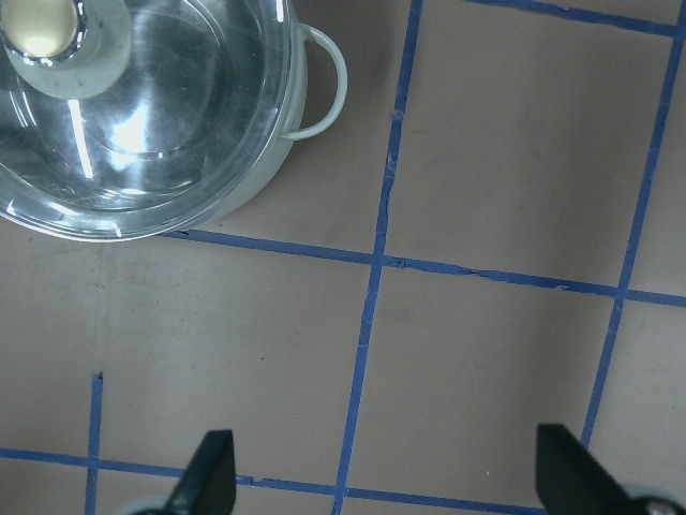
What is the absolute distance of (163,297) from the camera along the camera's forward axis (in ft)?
1.50

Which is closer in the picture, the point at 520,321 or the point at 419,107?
the point at 419,107

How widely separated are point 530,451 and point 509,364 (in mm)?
96

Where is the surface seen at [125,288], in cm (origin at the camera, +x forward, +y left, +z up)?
(45.6, 20.6, -3.1)

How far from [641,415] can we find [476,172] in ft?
0.98

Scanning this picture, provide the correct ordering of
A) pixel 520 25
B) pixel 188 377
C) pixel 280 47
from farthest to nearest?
1. pixel 188 377
2. pixel 520 25
3. pixel 280 47

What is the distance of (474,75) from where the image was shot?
437 mm

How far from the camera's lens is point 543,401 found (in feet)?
1.60

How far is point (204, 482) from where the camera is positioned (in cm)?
11.7

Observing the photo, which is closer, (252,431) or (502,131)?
(502,131)

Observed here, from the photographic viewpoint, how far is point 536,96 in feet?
1.45

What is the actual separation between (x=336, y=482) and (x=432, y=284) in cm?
22.1

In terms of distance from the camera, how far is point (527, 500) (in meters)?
0.51

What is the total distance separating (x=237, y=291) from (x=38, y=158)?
0.19 meters

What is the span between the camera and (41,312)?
17.99 inches

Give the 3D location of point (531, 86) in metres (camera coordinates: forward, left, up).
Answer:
(0.440, -0.161, 0.149)

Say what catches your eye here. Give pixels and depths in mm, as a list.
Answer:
- lid [160,119]: 371 mm

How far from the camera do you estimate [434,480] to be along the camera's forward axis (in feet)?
1.63
